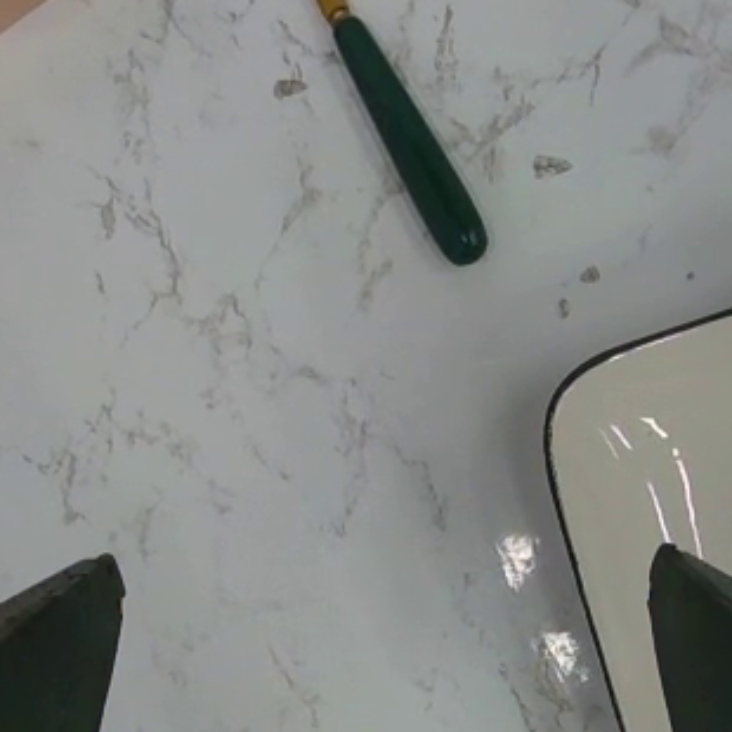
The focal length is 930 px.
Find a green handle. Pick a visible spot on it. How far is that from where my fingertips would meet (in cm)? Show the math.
Where the fingertips would meet: pixel (381, 572), depth ≈ 14.9 cm
Green handle: pixel (438, 192), depth ≈ 26.3 cm
Forward = object depth − fingertip depth = 26.3 − 14.9 = 11.4 cm
Right of the fingertips ≈ 1.5 cm
Down from the fingertips ≈ -9.4 cm
Distance = √(forward² + right² + down²) = √(11.4² + 1.5² + (-9.4)²) = 14.9 cm
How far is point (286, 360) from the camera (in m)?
0.288
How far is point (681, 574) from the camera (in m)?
0.132
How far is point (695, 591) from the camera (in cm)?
12.6
